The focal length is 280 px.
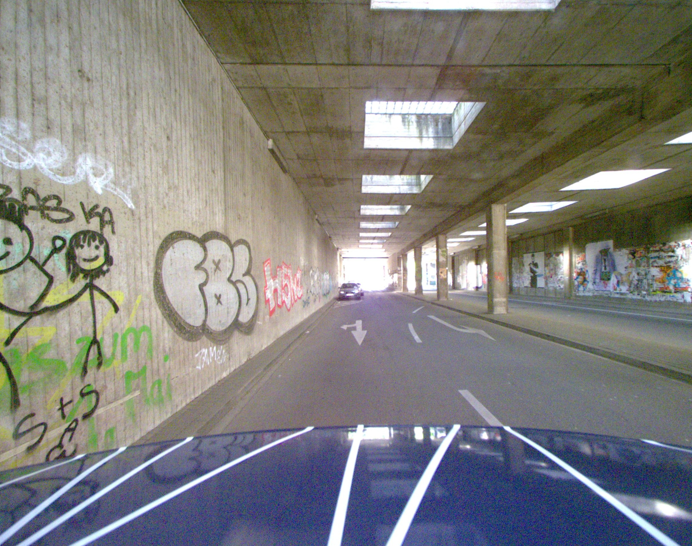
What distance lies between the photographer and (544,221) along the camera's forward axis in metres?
16.9

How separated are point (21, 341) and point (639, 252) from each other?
63.4 ft

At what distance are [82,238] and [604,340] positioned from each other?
9001 millimetres

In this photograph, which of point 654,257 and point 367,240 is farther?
point 367,240

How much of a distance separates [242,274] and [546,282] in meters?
21.6

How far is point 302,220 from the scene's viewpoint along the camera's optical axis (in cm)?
1123

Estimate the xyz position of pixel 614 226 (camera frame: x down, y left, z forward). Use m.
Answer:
(-2.43, -13.94, 14.09)

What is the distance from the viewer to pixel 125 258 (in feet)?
8.99

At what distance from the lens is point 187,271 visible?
12.0ft

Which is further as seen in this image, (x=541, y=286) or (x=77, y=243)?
(x=541, y=286)

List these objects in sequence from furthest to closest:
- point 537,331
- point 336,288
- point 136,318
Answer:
point 336,288, point 537,331, point 136,318

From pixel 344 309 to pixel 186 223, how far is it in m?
13.3

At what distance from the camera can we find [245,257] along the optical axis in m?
5.49

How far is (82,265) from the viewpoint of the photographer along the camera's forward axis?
2.32 meters

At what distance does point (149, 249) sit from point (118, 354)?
42.4 inches

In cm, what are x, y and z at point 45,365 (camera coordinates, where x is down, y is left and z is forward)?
(63, 204, 203)

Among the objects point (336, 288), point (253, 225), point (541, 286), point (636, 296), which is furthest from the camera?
point (336, 288)

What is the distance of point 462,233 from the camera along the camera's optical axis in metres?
20.5

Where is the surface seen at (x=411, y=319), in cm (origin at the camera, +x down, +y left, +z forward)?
(189, -264, 1120)

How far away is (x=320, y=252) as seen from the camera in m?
16.2

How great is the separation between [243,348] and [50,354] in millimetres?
3286

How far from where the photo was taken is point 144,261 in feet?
9.75

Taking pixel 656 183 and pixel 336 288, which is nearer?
pixel 656 183
